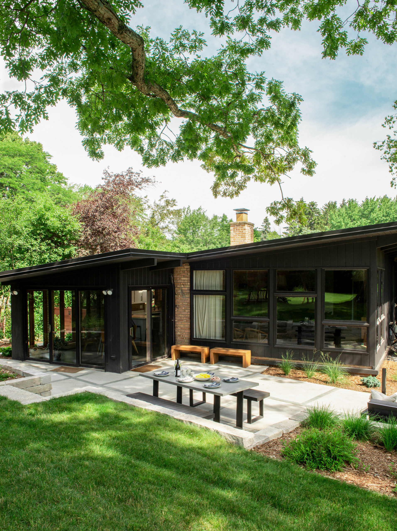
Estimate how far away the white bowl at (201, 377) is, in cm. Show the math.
Endpoints: (192, 376), (211, 376)
Actual span ≈ 26.7 cm
Apparent span = 211 − 192 = 19 px
Focal length ≈ 360 px
Distance = focal length × actual span ÷ apparent span = 360 × 26.7 ÷ 19 = 505.9 cm
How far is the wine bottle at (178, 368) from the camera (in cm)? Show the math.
Endpoints: (178, 359), (177, 377)
Actual span ≈ 28.0 cm
Apparent span = √((178 − 177)² + (377 − 359)²) = 18 px
Distance = focal length × actual span ÷ apparent span = 360 × 28.0 ÷ 18 = 560.0 cm
